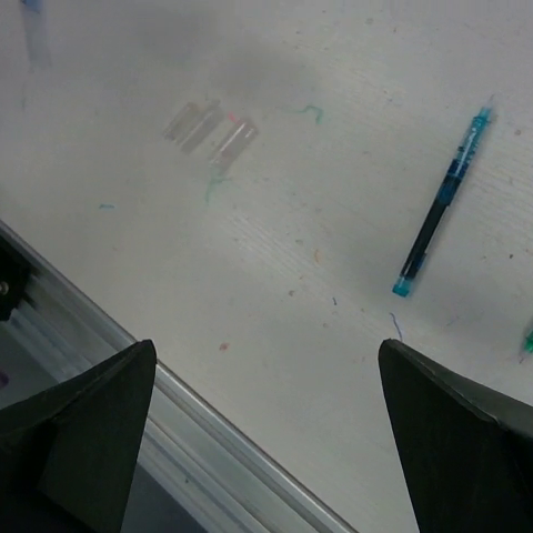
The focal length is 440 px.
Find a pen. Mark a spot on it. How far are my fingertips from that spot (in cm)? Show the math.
Where the fingertips would meet: pixel (266, 326), depth: about 14.9 cm
Pen: pixel (465, 152), depth: about 24.3 cm
Forward = object depth - fingertip depth = 24.3 - 14.9 = 9.4 cm
Right of the fingertips: about 11.0 cm
Down from the fingertips: about -8.5 cm
Distance = sqrt(forward^2 + right^2 + down^2) = sqrt(9.4^2 + 11.0^2 + (-8.5)^2) = 16.8 cm
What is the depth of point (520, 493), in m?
0.065
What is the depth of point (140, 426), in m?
0.127
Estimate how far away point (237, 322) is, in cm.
32.5
